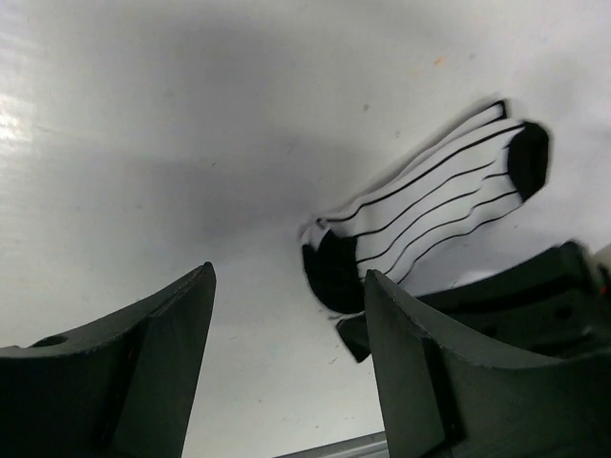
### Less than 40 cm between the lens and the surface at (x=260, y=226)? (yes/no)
Yes

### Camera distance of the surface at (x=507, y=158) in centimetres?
I'd say 23.7 cm.

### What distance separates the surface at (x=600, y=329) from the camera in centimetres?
14.7 cm from the camera.

